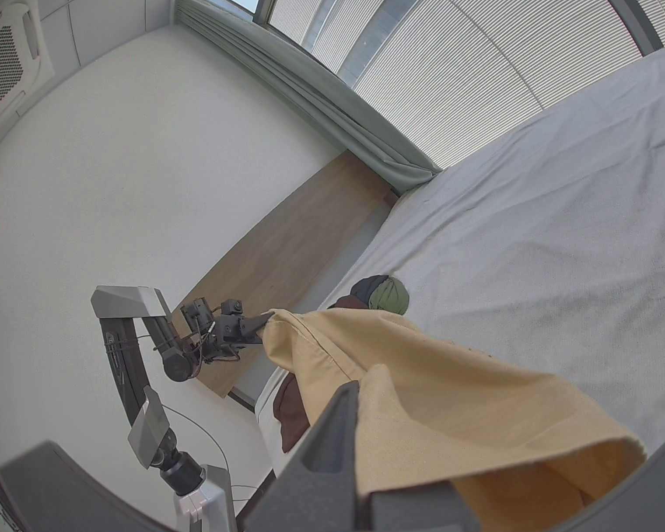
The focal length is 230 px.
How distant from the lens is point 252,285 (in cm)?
99.8

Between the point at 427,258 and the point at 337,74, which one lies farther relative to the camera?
the point at 337,74

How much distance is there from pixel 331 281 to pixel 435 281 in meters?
0.712

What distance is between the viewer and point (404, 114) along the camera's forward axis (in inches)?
42.29

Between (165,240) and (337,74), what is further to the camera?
(337,74)

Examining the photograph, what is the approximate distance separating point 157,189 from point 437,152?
58.90 inches

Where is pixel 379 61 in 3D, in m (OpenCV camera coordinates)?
(0.217, -1.084, 0.926)

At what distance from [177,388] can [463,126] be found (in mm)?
1841

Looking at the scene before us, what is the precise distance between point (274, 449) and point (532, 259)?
717 millimetres

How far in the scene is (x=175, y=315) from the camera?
862 mm

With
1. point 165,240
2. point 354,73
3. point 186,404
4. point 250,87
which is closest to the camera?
point 186,404

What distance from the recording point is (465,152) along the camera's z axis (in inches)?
40.29

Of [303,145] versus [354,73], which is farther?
[303,145]

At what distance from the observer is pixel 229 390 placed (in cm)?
84.5

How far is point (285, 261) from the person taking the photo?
107.6 centimetres

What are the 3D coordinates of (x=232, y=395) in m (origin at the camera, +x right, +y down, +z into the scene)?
(-0.436, 0.547, 0.859)

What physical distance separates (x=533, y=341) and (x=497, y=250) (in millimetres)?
216

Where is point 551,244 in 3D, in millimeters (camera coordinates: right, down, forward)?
(345, -35, 260)

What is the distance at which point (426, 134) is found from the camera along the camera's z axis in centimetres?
108.3

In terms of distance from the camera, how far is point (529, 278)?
266mm

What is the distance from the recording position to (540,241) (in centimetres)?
28.4

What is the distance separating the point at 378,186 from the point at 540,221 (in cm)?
117.1

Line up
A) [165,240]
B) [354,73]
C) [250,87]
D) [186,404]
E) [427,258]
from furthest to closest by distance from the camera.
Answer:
[250,87]
[354,73]
[165,240]
[186,404]
[427,258]
